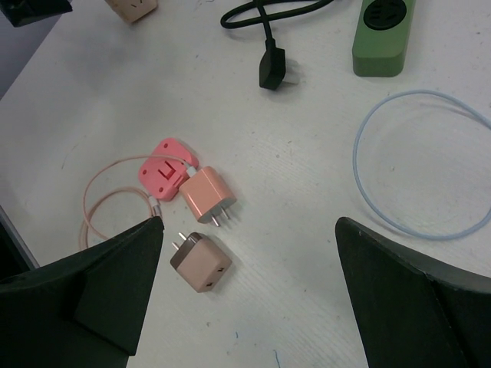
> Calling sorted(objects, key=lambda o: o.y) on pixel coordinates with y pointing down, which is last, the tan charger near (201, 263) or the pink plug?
the tan charger
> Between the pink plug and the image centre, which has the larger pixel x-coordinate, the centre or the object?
the centre
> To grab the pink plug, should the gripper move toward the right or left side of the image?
left
